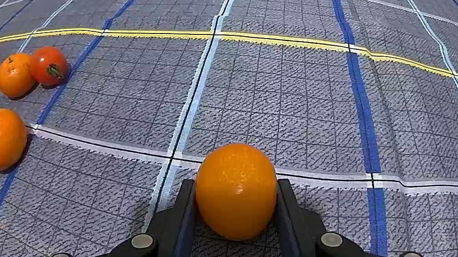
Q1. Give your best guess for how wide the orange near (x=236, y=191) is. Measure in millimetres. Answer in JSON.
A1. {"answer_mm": 31}

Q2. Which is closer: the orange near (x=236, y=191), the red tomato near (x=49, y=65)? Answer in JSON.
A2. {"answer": "orange"}

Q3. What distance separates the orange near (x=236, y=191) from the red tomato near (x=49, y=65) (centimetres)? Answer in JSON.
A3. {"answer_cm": 16.5}

